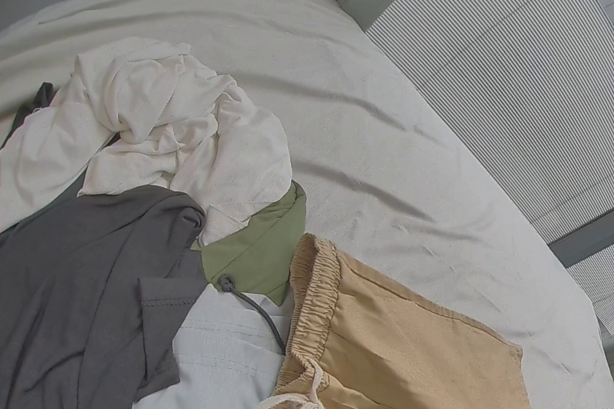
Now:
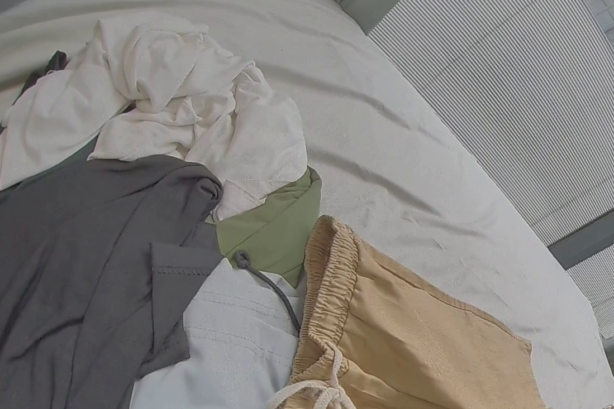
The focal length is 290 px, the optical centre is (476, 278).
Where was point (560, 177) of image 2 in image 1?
[561, 175]
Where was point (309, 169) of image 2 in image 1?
[294, 185]
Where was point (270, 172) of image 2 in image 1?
[252, 193]
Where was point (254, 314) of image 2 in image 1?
[238, 336]
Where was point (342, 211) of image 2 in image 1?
[329, 224]
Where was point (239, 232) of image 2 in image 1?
[224, 256]
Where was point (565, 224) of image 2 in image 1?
[569, 220]
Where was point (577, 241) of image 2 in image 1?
[581, 238]
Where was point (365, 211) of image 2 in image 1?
[353, 223]
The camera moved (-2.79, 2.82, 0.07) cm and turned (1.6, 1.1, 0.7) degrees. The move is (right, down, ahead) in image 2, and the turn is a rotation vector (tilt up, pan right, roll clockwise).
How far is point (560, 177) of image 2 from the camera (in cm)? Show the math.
Match in image 1: (561, 175)
Lens distortion: small
Without the rotation = (561, 175) rotated by (-1.6, -1.1, -0.7) degrees = (553, 184)
Disparity in x = 553 − 560 = -7 px, too small to triangulate
Depth ≈ 130.0 cm
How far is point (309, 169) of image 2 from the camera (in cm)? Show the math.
Match in image 1: (294, 185)
Lens distortion: too large to triangulate
Depth ≈ 30.6 cm
